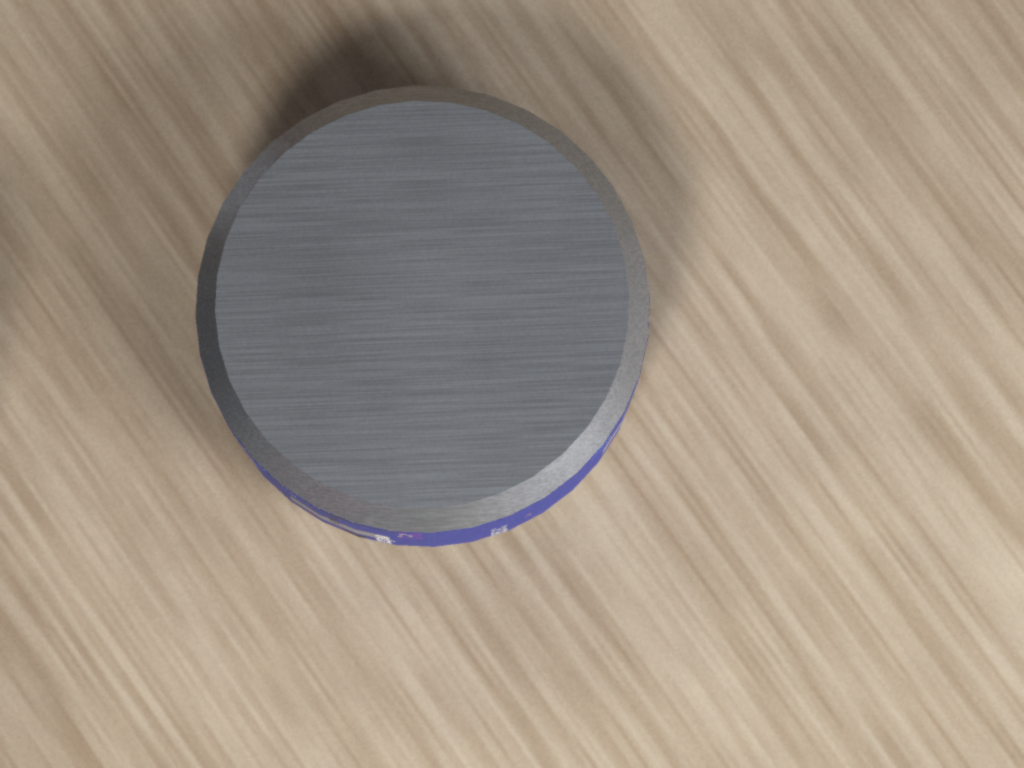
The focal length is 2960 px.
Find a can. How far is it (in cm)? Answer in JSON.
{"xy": [423, 315], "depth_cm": 55.0}
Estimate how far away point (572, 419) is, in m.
0.55
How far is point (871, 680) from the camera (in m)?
0.57
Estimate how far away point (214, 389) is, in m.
0.55
